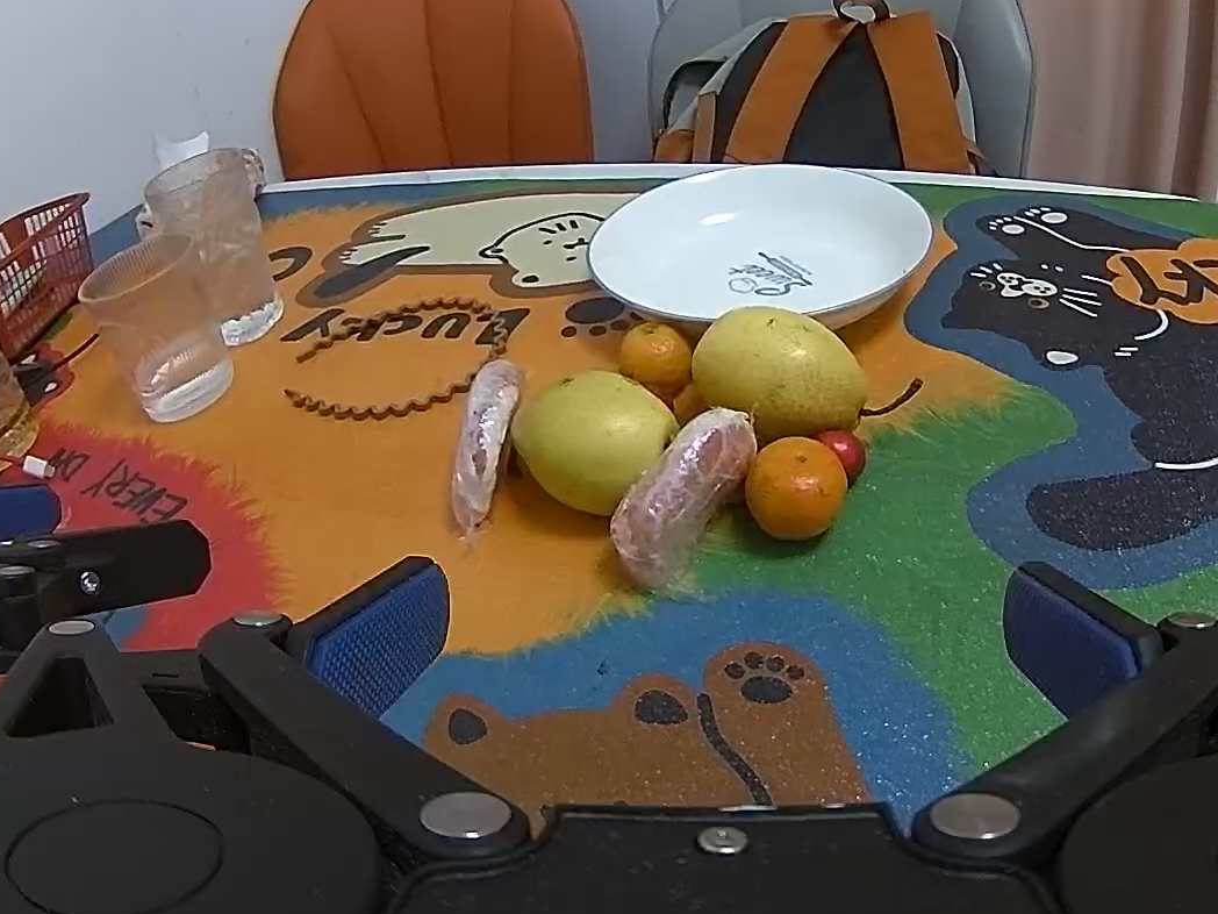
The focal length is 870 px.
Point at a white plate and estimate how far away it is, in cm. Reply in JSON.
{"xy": [823, 242], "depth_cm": 56.7}
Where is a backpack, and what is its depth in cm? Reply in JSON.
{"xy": [829, 91], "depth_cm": 91.3}
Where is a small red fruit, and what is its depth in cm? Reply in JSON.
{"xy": [843, 442], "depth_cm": 38.1}
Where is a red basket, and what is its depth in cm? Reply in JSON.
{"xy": [29, 264], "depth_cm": 61.4}
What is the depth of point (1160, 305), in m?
0.489
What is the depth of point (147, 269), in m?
0.487
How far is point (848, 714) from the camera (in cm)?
29.1
